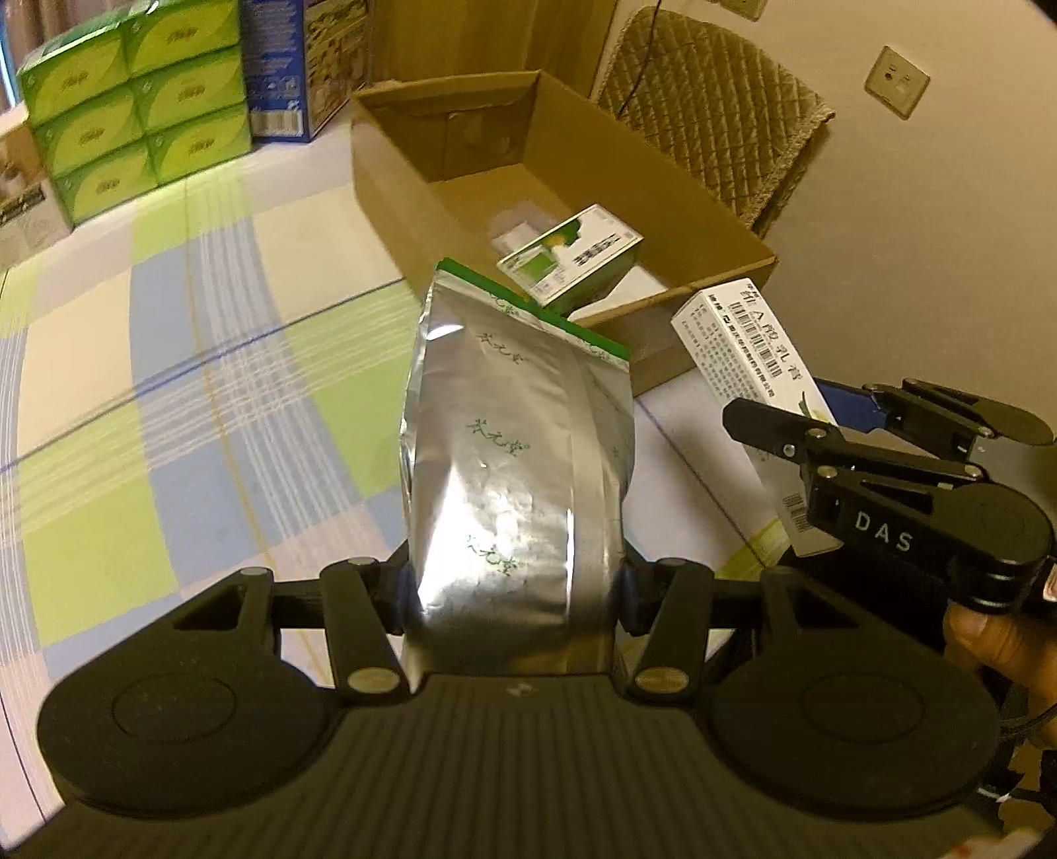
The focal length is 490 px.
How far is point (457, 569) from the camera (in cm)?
11.2
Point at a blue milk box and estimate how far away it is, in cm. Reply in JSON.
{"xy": [302, 49], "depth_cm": 39.5}
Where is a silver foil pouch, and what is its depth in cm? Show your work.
Position in the image: (515, 427)
Edges: (402, 473), (631, 471)
Apparent span = √((631 - 402)² + (473 - 471)²) = 229 px
True span ≈ 6.2 cm
Distance from the camera = focal length · true span / apparent span = 490 · 6.2 / 229 = 13.3 cm
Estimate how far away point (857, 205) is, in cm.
57.8
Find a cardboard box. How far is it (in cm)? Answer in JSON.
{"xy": [446, 153], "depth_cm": 47.3}
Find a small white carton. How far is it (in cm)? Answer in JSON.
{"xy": [743, 353], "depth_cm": 20.3}
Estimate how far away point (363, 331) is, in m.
0.38
